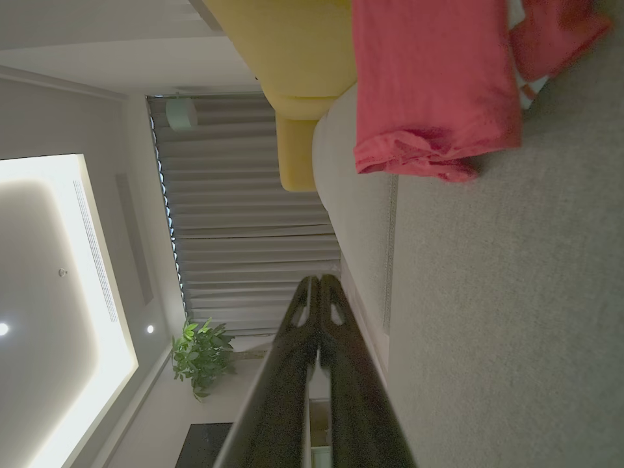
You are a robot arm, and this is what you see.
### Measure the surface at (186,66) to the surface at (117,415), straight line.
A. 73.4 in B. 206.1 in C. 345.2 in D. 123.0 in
D

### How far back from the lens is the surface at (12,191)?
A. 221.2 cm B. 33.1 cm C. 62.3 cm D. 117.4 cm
A

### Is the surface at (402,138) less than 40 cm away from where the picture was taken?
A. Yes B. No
A

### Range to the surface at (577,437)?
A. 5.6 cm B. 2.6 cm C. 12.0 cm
C

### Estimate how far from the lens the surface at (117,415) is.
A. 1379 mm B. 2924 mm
B

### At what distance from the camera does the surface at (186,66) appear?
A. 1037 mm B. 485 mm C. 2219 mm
C

